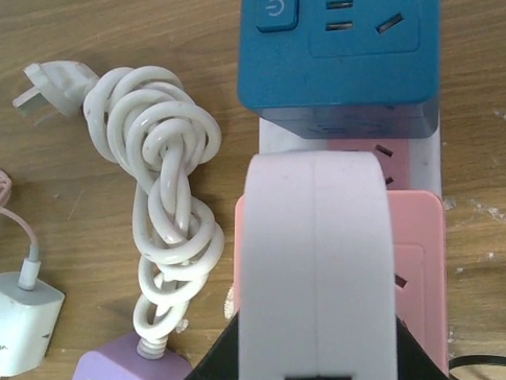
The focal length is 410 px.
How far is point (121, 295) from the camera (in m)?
0.233
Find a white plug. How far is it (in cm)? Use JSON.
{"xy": [63, 82], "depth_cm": 22.3}
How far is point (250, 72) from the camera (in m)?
0.122
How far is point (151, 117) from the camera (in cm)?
18.5
